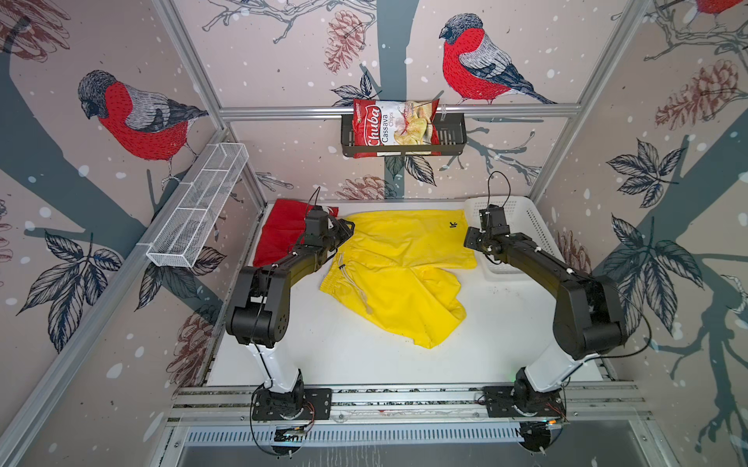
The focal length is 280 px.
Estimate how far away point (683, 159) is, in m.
0.635
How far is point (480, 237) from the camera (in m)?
0.841
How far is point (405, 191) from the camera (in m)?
1.262
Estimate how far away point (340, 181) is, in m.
1.230
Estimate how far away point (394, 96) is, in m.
0.963
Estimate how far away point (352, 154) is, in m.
0.950
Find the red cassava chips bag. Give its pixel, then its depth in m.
(376, 123), 0.907 m
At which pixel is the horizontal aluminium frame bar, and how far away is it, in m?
(447, 112), 0.935 m
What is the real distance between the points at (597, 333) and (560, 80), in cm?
81.1
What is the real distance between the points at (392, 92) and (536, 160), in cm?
64.5
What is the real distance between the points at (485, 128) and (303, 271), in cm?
83.1
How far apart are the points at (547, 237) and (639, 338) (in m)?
0.368
